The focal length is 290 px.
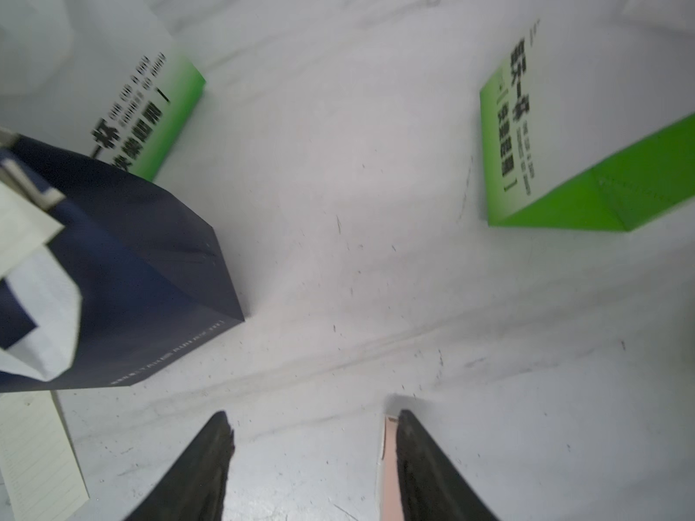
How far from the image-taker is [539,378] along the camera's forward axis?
0.733ft

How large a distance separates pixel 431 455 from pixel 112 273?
163 millimetres

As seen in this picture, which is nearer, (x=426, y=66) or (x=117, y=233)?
(x=117, y=233)

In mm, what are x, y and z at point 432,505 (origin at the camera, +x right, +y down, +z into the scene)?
(20, 54, 71)

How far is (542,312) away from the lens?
0.235 metres

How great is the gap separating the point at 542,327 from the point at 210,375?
10.49 inches

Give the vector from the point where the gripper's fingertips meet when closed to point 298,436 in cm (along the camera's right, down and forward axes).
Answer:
(-2.8, 7.8, 13.1)

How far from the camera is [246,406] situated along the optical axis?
234mm

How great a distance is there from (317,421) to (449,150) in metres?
0.245

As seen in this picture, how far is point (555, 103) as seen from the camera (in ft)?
0.599

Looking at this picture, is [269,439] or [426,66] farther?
[426,66]

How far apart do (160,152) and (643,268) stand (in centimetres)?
43.4

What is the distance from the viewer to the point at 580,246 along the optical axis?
245 mm

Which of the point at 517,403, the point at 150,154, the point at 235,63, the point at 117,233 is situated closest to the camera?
the point at 117,233

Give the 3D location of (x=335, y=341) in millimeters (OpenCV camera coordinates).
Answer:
(-11, 63, 242)

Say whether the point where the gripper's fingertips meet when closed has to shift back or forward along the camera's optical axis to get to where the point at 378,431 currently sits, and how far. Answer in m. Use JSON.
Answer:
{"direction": "forward", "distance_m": 0.128}

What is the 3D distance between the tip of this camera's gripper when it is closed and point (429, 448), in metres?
0.037

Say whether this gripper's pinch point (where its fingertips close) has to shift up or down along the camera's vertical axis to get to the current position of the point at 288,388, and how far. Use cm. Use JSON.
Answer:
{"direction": "down", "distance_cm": 4.8}

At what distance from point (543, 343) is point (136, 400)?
0.337 metres

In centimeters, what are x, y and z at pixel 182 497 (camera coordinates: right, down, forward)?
(-3.5, 4.7, 5.8)

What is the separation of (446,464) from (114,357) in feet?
0.668

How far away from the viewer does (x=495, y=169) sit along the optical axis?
0.760 feet

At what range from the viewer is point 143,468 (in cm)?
22.7

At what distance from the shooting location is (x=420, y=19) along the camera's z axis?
1.054ft

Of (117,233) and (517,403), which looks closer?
(117,233)

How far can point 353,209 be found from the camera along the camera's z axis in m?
0.271

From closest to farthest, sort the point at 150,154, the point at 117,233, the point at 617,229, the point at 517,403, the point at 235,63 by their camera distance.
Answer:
the point at 117,233 < the point at 517,403 < the point at 617,229 < the point at 150,154 < the point at 235,63
